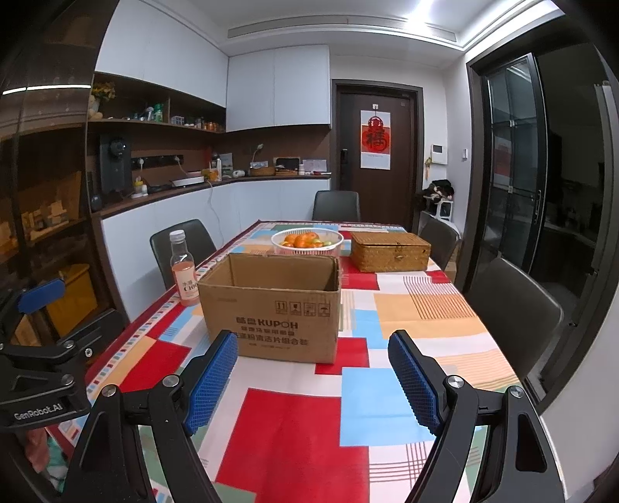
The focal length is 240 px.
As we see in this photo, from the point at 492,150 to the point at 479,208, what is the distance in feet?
1.723

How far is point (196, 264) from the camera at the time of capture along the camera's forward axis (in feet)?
3.428

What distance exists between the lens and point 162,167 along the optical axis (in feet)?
5.001

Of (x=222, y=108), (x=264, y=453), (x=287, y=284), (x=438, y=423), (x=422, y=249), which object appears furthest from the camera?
(x=222, y=108)

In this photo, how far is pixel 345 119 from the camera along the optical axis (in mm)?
2195

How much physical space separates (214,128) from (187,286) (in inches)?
82.26

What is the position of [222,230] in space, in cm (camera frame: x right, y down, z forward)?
(-76.5, -30.8, 190.6)

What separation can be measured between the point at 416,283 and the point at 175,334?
65.9 centimetres

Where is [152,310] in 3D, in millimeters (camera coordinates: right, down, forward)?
(-425, 117, 520)

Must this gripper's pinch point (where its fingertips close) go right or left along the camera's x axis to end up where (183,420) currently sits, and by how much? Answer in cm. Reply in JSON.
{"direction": "left", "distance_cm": 4.4}

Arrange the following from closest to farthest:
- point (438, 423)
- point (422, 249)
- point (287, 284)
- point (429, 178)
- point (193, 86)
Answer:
point (438, 423), point (287, 284), point (422, 249), point (193, 86), point (429, 178)

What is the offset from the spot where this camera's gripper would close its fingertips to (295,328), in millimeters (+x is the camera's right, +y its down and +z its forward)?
(-28, 59, 232)

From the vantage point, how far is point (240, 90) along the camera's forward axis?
1.737 meters

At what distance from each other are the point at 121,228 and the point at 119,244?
77 millimetres

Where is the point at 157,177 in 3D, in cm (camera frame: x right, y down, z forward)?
(-121.9, -69.6, 148.9)

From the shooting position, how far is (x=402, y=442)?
0.242 metres

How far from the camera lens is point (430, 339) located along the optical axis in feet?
1.438

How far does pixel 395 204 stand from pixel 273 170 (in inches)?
53.95

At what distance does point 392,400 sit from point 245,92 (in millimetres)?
2455

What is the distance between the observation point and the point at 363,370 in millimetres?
378

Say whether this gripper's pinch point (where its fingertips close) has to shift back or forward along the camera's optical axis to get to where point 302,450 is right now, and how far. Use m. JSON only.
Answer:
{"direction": "forward", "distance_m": 0.113}

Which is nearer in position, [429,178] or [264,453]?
[264,453]

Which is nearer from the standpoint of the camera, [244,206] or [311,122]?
[311,122]

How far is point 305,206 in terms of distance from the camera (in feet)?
7.072

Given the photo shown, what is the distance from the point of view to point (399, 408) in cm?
29.8

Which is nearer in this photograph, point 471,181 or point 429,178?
point 471,181

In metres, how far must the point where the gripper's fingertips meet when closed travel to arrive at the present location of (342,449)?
0.234
